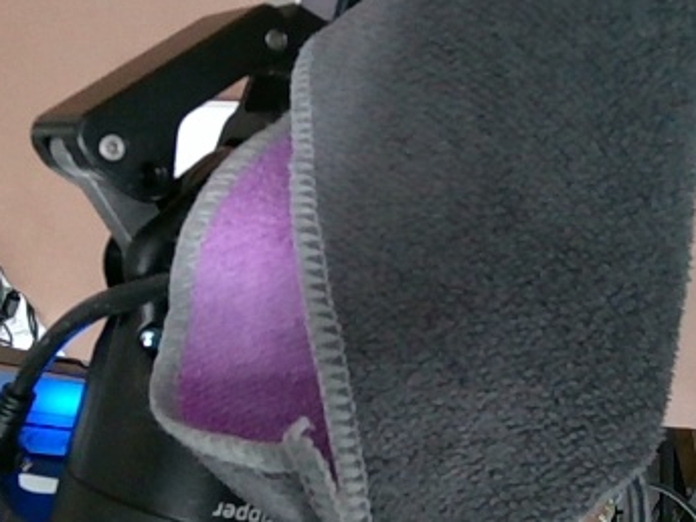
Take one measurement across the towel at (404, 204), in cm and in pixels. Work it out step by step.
Real span ≈ 8.6 cm
Endpoints: (218, 170), (691, 258)
Span in the image = √((691 - 218)² + (258 - 170)²) = 481 px
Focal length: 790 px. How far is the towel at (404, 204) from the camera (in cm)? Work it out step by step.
Depth = focal length × real span / span in the image = 790 × 8.6 / 481 = 14.1 cm
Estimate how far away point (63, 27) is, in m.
0.65
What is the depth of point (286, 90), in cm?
20.4
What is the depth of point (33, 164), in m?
0.82
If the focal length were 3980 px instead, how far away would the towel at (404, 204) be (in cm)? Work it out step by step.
Depth = focal length × real span / span in the image = 3980 × 8.6 / 481 = 71.2 cm
